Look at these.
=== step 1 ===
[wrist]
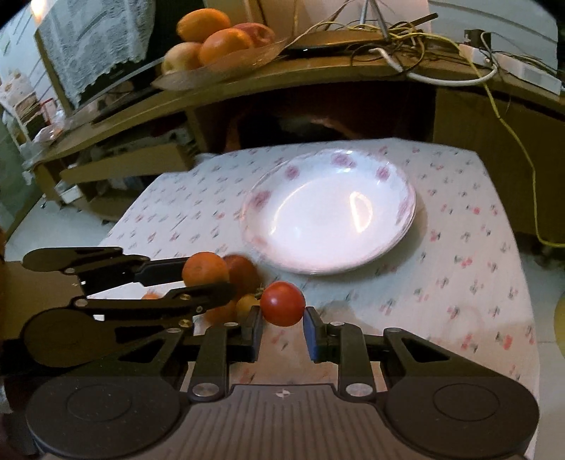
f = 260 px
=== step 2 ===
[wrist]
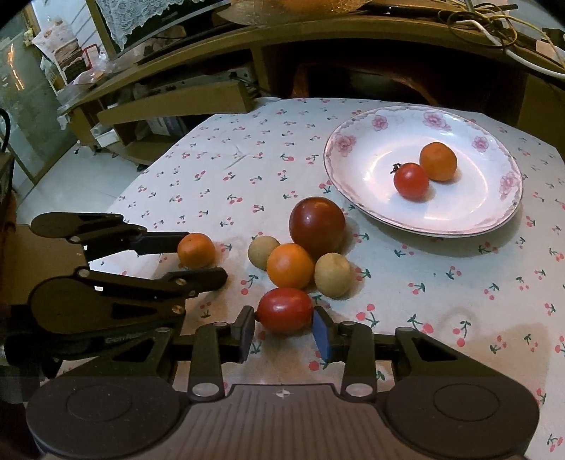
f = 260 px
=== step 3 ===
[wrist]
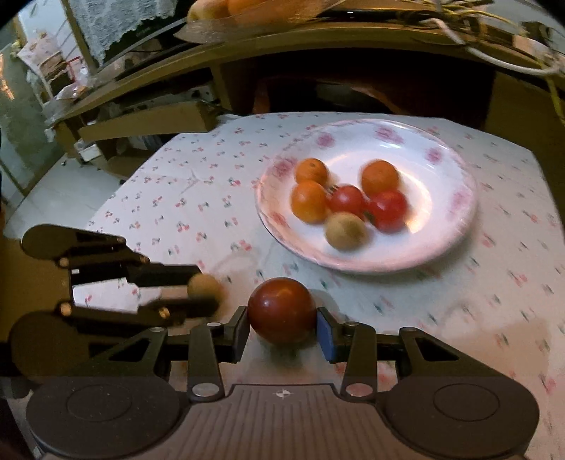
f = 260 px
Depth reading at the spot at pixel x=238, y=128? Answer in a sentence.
The camera is separated from the spot at pixel x=238, y=128 by 36.3 centimetres.
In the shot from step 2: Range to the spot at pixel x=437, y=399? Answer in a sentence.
The scene depth at the spot at pixel x=437, y=399 is 4.6 centimetres.
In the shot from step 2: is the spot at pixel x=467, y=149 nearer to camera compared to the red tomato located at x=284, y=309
No.
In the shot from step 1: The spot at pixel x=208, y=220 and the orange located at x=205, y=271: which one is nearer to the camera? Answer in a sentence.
Checking the spot at pixel x=208, y=220 against the orange located at x=205, y=271, the one with less depth is the orange located at x=205, y=271.
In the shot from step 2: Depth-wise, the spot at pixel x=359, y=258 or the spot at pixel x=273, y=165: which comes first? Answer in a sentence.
When the spot at pixel x=359, y=258 and the spot at pixel x=273, y=165 are compared by distance to the camera, the closer is the spot at pixel x=359, y=258.
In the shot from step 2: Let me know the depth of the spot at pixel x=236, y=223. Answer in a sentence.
The estimated depth of the spot at pixel x=236, y=223 from the camera is 23.7 centimetres.
